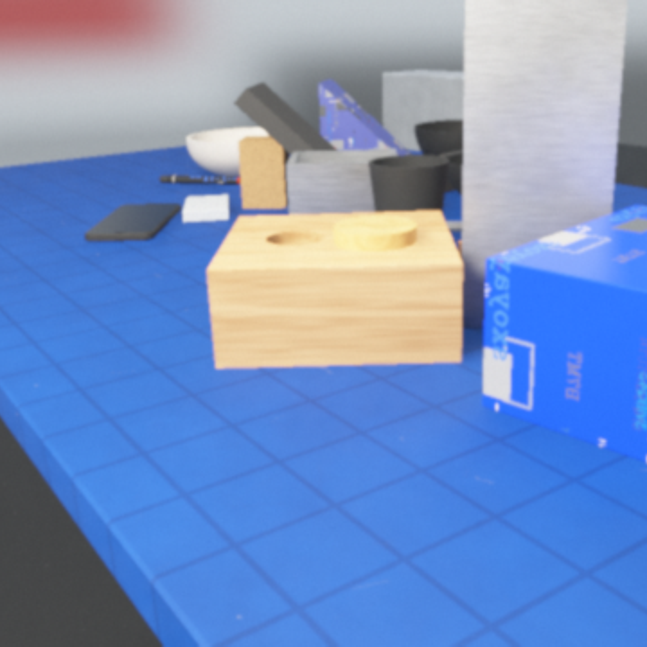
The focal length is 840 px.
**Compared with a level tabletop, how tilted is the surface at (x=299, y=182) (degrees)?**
90°.

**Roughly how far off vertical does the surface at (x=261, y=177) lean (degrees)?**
0°.

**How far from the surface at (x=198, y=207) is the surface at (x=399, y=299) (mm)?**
466 millimeters.

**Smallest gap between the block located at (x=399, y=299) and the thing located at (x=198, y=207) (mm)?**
273 millimeters.

